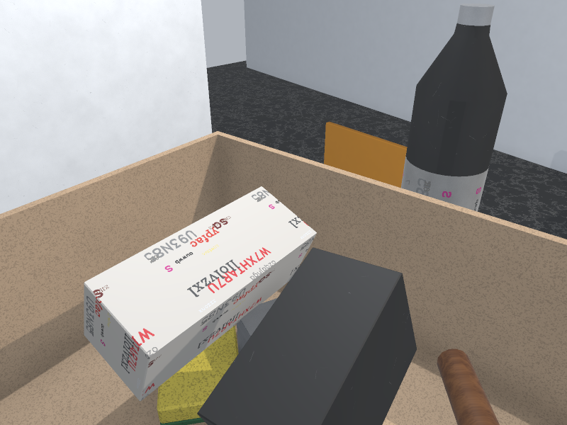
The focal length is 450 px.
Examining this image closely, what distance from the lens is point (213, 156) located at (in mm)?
530

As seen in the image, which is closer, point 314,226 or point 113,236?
point 113,236

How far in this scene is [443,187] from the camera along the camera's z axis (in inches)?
18.55

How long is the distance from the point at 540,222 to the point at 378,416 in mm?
2491

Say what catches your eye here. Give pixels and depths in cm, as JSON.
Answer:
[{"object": "box", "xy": [191, 288], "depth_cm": 33.7}, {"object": "bottle", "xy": [457, 115], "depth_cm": 43.2}]

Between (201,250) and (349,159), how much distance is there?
2348 millimetres

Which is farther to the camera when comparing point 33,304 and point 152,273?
point 33,304

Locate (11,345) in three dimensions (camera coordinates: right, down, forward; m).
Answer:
(-0.243, 0.119, 0.404)

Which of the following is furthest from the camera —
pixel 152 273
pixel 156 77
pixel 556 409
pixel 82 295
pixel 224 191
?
pixel 156 77

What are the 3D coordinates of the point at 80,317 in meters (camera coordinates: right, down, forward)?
(-0.204, 0.106, 0.453)

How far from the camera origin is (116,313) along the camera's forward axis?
12.03 inches

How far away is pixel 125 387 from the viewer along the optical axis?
42.2cm

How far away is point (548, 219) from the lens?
7.990 feet

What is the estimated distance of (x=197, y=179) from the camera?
52.1 cm

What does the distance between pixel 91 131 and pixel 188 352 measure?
54.5 cm

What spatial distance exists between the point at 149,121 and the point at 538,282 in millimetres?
694

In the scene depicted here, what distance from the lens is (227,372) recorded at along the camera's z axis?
261 millimetres

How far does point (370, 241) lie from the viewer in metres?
0.445
